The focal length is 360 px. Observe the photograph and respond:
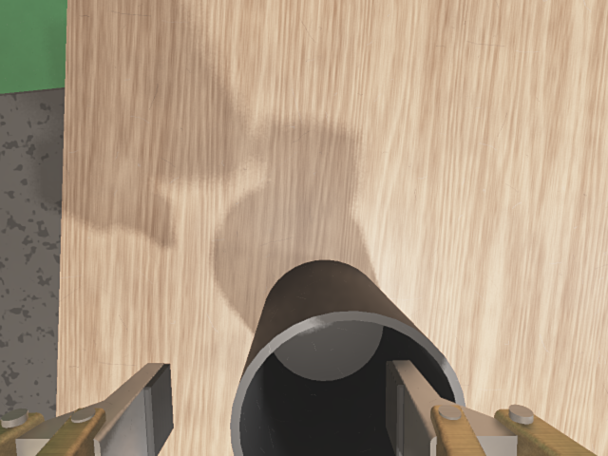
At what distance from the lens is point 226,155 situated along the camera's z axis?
0.211m

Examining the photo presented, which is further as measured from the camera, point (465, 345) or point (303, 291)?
point (465, 345)

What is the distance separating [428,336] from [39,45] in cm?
131.6

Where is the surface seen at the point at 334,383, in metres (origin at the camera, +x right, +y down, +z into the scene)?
(0.019, 0.093, 0.214)

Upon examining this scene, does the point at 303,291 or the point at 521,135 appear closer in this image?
the point at 303,291

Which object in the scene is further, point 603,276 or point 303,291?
point 603,276

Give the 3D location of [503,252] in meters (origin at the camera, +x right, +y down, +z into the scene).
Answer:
(0.122, 0.015, 0.219)

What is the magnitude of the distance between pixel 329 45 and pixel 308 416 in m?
0.204

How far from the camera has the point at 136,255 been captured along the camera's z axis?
8.44 inches

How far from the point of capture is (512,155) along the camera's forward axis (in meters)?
0.215

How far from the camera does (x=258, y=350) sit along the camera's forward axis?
0.116 meters

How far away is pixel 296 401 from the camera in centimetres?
18.7

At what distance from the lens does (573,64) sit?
0.696 feet

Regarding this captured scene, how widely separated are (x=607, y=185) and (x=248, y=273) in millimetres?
226

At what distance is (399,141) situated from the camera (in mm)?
213

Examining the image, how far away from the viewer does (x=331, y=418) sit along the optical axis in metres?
0.180

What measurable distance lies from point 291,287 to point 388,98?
127mm
